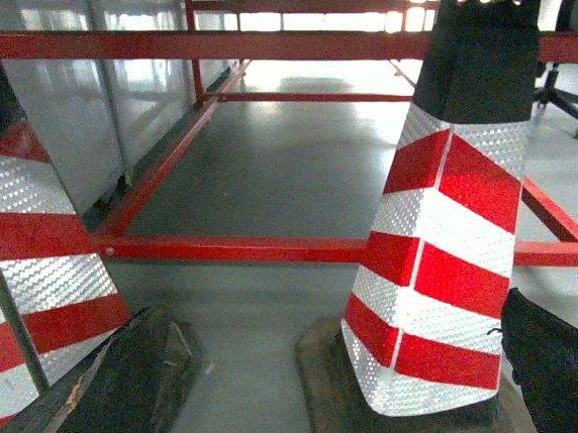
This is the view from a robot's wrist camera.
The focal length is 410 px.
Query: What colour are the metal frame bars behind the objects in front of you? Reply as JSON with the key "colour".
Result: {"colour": "red"}
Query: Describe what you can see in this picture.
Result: Two tapered objects with red and white stripes, one only partly in view at the left, stand on a grey surface in front of a red metal frame, with dark gripper fingers at the bottom corners.
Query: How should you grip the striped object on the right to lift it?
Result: Squeeze its sides gently and lift upright.
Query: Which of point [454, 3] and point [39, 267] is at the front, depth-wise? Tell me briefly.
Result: Point [454, 3], by the look of it.
